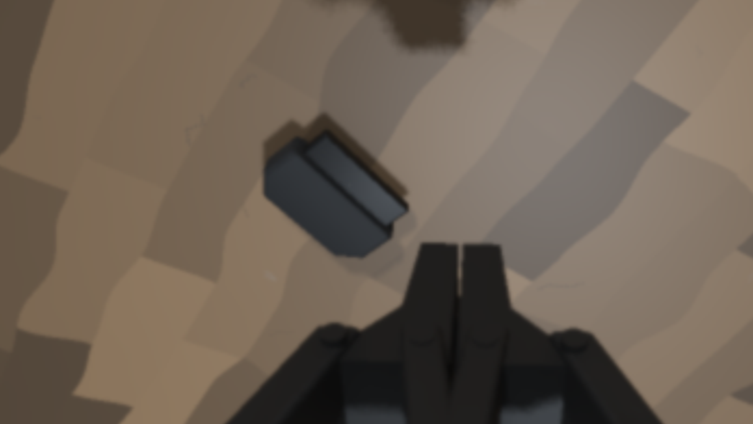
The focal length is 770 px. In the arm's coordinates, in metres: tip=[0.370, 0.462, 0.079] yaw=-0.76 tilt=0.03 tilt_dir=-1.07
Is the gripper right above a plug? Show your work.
Plug: at (332, 195)
Going straight down, the gripper lands at: (463, 131)
Offset right in the picture ~ -0.036 m
Offset up in the picture ~ -0.015 m
Picture right, in the arm's axes = (cos(yaw), sin(yaw)) = (cos(-0.76), sin(-0.76)) = (0.725, -0.689)
Picture up, in the arm's axes = (-sin(yaw), cos(yaw)) = (0.689, 0.725)
Move = offset right * picture right + offset up * picture up = -0.036 * (0.725, -0.689) + (-0.015) * (0.689, 0.725) = (-0.036, 0.014) m
New position = tip + move = (0.370, 0.462) + (-0.036, 0.014) = (0.334, 0.476) m
Distance to move = sqrt((-0.036)**2 + 0.014**2) = 0.039 m
Lined up (within 0.02 m)? 0.039 >= 0.02, so no
